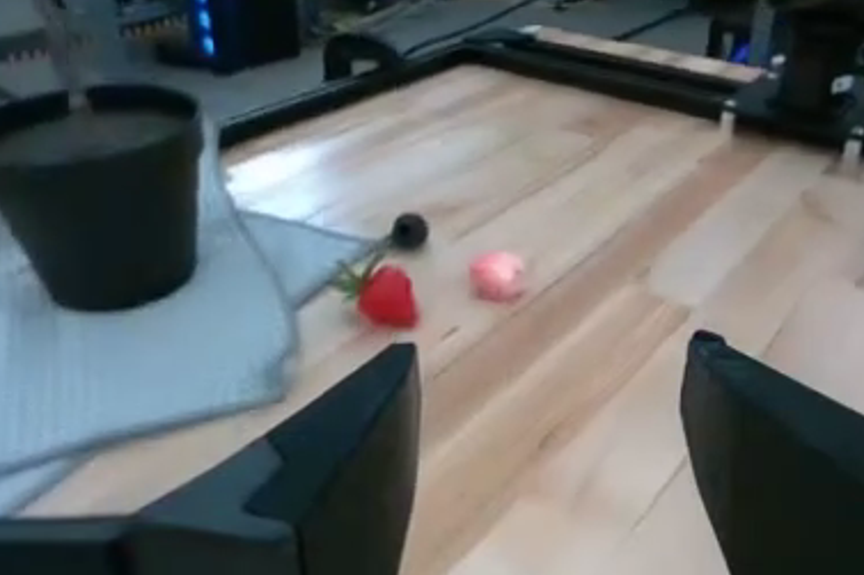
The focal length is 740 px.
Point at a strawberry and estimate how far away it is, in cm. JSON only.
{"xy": [374, 285], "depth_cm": 40.8}
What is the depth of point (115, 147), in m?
0.406
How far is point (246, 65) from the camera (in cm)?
357.7
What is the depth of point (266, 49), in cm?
362.2
